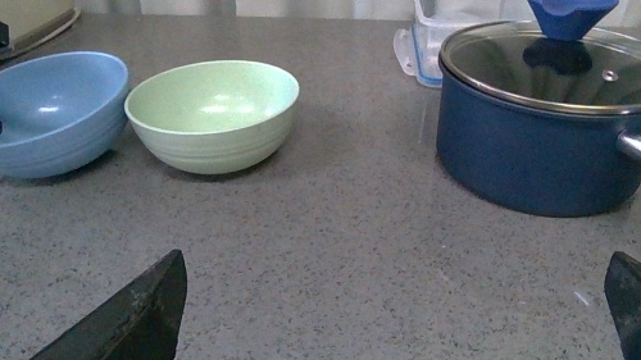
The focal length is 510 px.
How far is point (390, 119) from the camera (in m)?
0.488
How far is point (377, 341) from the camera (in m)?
0.269
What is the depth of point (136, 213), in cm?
36.3
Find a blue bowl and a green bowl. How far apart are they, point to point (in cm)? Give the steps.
Blue bowl: pixel (57, 104), depth ≈ 46.6 cm
Green bowl: pixel (217, 117), depth ≈ 46.2 cm
Offset in the image plane ≈ 15.0 cm
Depth offset = 46.6 − 46.2 = 0.4 cm
Total distance = √(offset in the image plane² + depth offset²) = √(15.0² + 0.4²) = 15.0 cm
